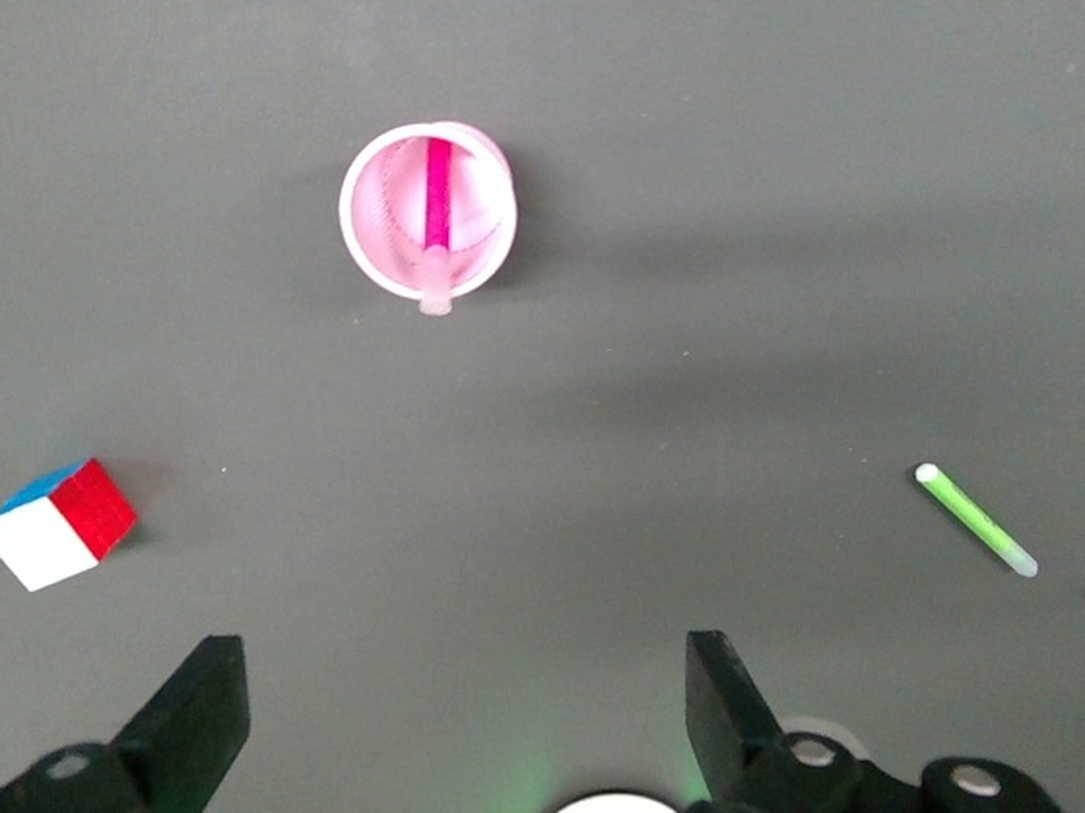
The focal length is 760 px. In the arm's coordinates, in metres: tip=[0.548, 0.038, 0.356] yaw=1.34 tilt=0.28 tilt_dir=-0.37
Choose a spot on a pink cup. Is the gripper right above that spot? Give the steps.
Pink cup: pixel (391, 187)
Going straight down, the gripper lands at: (520, 299)
Gap right in the picture ≈ -0.078 m
Gap up in the picture ≈ 0.076 m
Picture right, in the arm's axes = (cos(yaw), sin(yaw)) = (cos(1.34), sin(1.34)) = (0.229, 0.973)
Picture up, in the arm's axes = (-sin(yaw), cos(yaw)) = (-0.973, 0.229)
Move = gap right × picture right + gap up × picture up = -0.078 × (0.229, 0.973) + 0.076 × (-0.973, 0.229) = (-0.092, -0.058) m
New position = tip + move = (0.548, 0.038) + (-0.092, -0.058) = (0.456, -0.020) m
Distance to move = √((-0.092)² + (-0.058)²) = 0.109 m
Lined up (within 0.02 m)? 0.109 ≥ 0.02, so no
